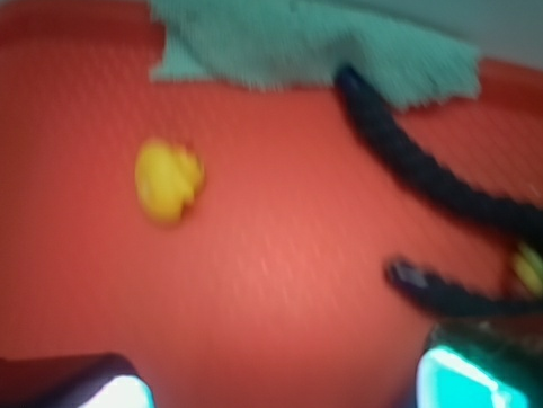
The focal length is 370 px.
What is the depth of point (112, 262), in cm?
17.2
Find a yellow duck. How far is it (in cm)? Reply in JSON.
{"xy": [167, 177], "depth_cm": 15.8}
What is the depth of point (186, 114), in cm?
18.7
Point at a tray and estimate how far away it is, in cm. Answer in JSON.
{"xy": [284, 285], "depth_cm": 17.4}
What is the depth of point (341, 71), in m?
0.18
